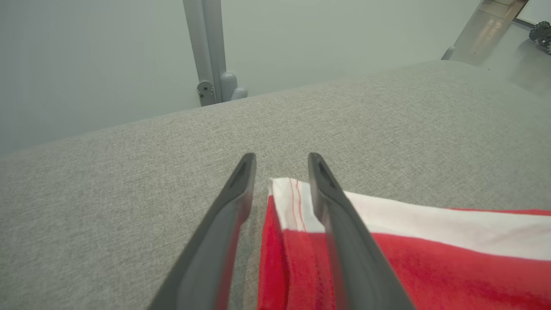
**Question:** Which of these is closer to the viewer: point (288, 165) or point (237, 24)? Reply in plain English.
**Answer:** Point (288, 165) is closer.

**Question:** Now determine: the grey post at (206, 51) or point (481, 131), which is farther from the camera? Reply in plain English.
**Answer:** That's the grey post at (206, 51).

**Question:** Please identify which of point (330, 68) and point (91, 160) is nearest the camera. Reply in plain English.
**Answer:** It looks like point (91, 160) is nearer.

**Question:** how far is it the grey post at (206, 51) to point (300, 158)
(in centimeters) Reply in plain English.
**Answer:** My estimate is 37.9 centimeters.

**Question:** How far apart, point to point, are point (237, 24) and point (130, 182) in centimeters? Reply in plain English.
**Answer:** 40.9 centimeters

